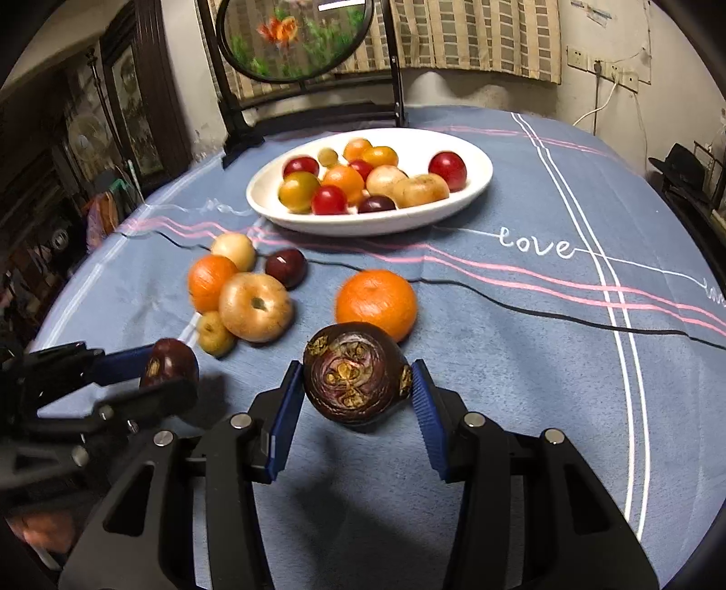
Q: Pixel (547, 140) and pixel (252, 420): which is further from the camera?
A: Pixel (547, 140)
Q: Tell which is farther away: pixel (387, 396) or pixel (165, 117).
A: Pixel (165, 117)
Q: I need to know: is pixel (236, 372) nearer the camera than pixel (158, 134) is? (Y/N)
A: Y
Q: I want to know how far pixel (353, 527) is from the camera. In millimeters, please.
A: 91 mm
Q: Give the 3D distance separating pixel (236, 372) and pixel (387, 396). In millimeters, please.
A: 106 mm
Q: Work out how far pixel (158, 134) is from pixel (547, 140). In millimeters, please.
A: 1732 mm
